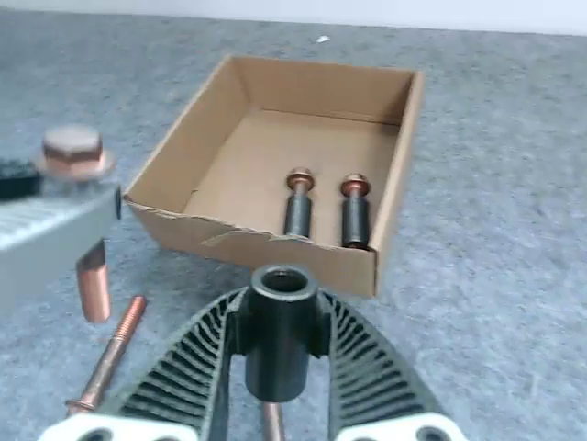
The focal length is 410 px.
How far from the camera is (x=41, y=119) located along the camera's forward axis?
0.40 meters

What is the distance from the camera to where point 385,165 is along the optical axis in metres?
0.30

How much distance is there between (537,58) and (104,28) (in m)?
0.48

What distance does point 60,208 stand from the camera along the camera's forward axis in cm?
11.2

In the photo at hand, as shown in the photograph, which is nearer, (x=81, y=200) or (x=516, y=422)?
(x=81, y=200)

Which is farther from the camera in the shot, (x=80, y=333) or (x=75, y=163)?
(x=80, y=333)

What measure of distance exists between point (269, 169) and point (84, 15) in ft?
1.34

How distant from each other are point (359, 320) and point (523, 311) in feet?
0.53

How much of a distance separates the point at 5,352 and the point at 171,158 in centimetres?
15.6

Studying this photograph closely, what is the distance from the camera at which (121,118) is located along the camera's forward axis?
387 millimetres

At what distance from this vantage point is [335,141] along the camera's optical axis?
0.33m

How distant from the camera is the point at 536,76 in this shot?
34.8 cm

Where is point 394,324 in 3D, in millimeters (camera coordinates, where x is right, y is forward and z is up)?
(51, 231, -58)

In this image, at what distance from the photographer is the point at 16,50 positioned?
503 millimetres

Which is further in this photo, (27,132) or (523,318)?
(27,132)

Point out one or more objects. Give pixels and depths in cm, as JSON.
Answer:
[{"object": "black sleeve", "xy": [280, 335], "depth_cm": 10.5}, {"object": "loose bolt", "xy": [105, 358], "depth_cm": 23.0}]

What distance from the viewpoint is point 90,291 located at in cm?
14.5

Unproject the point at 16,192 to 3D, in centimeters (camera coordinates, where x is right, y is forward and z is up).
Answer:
(-8.3, 12.0, 0.8)
